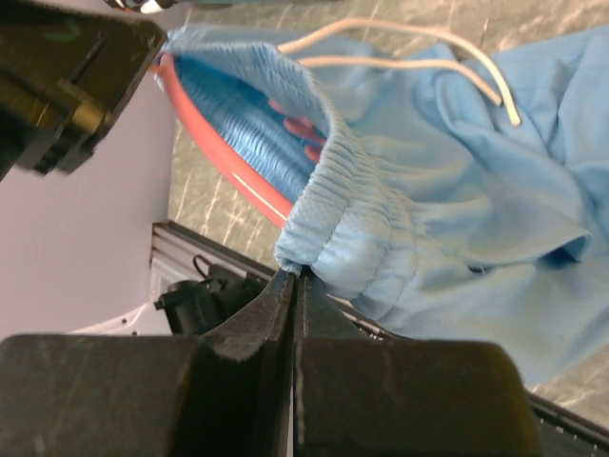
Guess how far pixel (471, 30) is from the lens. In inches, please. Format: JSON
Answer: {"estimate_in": 13.4}
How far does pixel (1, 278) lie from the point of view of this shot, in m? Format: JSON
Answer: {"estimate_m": 0.560}
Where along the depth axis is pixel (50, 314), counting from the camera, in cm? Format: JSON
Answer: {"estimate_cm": 63.2}
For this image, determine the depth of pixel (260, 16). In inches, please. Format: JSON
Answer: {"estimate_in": 20.2}
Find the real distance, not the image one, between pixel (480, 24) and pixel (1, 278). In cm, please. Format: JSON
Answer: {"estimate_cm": 71.3}
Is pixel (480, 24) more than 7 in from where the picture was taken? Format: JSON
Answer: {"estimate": true}
